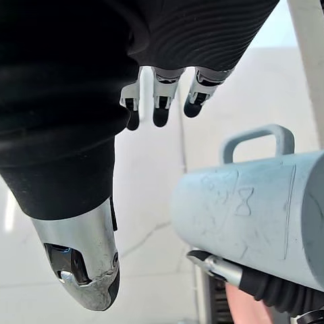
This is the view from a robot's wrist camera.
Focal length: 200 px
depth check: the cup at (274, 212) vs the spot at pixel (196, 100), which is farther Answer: the spot at pixel (196, 100)
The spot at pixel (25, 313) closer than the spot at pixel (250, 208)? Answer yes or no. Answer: no
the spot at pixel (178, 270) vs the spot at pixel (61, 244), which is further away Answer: the spot at pixel (178, 270)
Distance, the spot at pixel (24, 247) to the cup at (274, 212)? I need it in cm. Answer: 69.0 centimeters
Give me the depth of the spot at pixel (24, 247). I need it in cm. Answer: 55.8 centimeters
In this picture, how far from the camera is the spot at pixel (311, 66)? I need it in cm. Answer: 26.2 centimeters
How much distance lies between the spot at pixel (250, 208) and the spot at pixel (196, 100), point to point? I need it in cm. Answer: 8.5 centimeters
